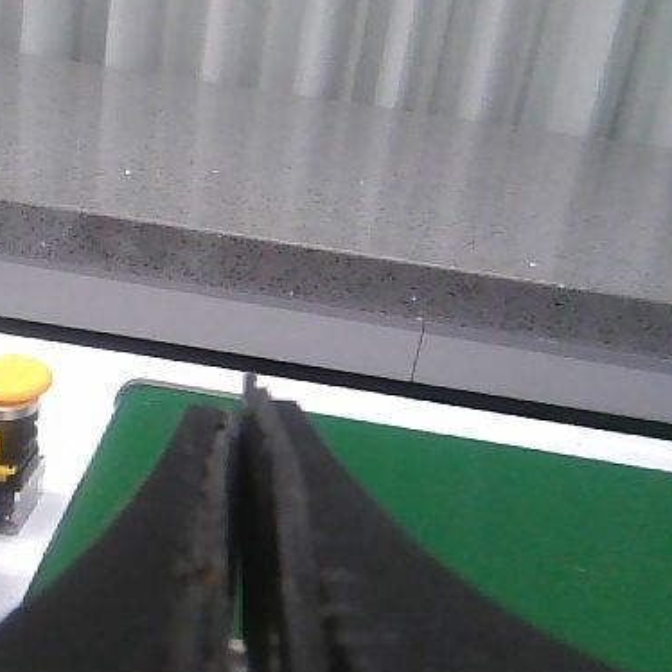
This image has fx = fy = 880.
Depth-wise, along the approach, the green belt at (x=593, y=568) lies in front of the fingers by 17.3 centimetres.
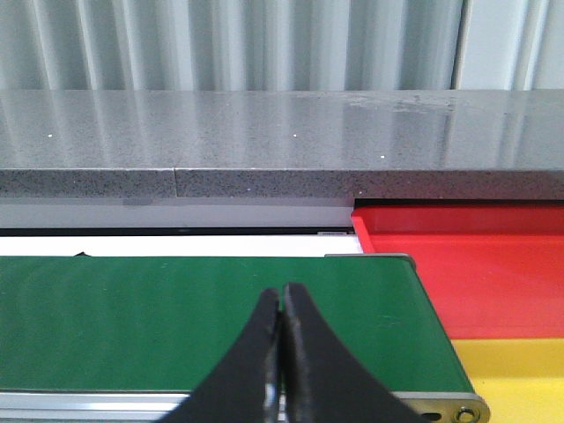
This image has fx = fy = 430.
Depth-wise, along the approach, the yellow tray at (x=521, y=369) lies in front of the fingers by 16.5 centimetres.
